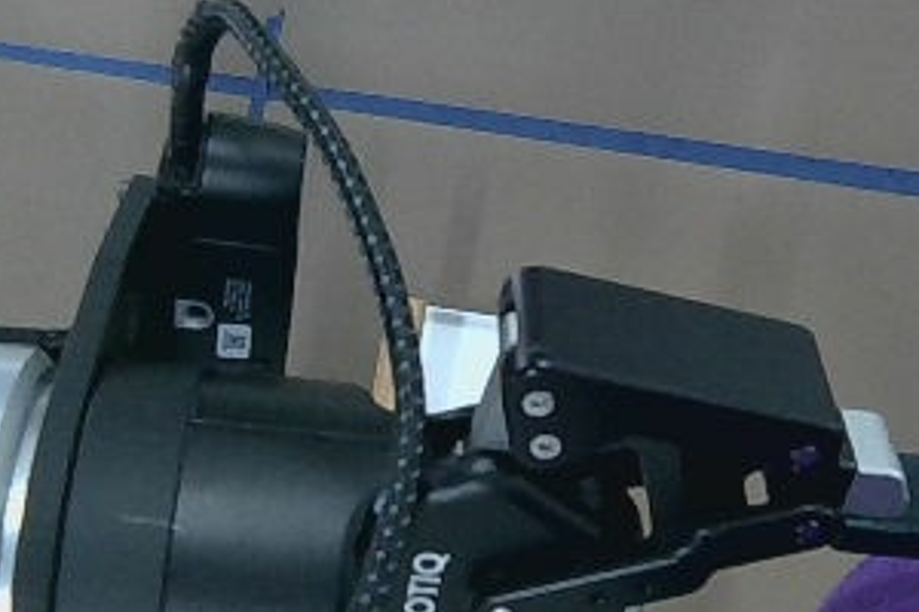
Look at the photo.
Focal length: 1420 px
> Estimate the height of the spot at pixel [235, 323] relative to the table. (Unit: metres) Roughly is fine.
0.31 m
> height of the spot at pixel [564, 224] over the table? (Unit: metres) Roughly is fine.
0.00 m
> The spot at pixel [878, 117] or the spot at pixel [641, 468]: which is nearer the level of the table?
the spot at pixel [878, 117]
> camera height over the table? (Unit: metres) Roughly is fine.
0.54 m
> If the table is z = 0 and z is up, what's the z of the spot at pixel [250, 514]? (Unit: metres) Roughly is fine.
0.36 m
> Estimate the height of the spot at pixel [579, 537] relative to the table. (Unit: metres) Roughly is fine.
0.32 m
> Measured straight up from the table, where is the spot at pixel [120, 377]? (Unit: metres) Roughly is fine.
0.37 m
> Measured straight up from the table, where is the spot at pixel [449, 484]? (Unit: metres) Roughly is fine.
0.34 m
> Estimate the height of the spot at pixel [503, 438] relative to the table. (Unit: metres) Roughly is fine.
0.33 m
